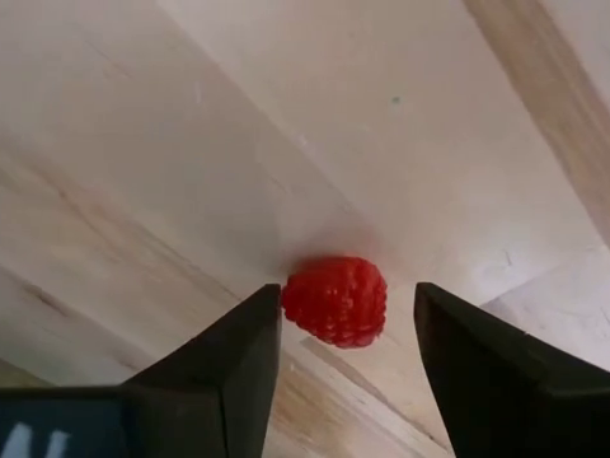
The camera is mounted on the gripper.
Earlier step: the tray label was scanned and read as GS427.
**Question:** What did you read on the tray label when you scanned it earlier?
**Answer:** The tray label read GS427.

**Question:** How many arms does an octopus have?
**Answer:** Eight arms

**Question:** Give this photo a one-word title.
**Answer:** Reaching

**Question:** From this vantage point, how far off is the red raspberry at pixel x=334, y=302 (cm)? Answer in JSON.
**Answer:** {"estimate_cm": 10.6}

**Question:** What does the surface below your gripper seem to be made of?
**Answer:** It seems to be made of wood.

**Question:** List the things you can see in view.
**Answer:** Red bumpy berry-like object, dark gripper fingers, light wood-look surface

